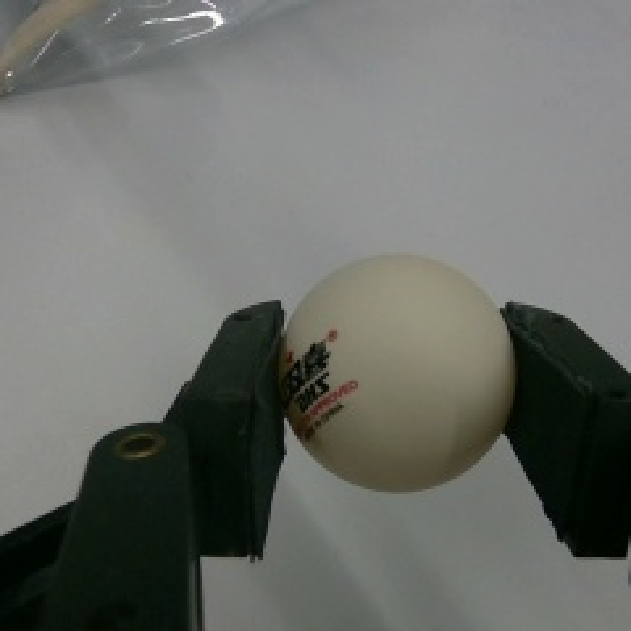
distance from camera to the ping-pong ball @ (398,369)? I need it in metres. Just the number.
0.074
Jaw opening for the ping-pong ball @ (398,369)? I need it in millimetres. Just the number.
34
